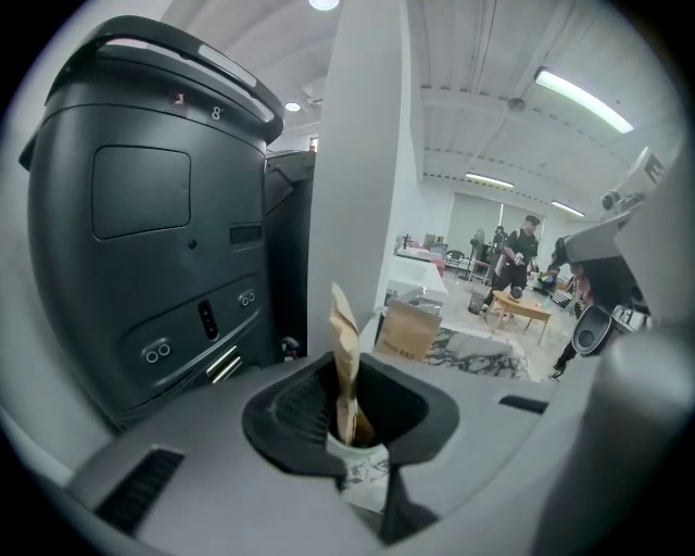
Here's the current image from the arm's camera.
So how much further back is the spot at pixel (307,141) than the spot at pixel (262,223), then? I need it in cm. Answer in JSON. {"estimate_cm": 347.8}
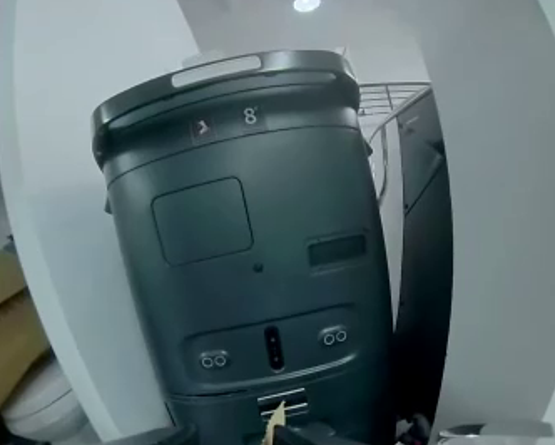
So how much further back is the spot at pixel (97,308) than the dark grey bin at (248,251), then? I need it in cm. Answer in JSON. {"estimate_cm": 8.5}
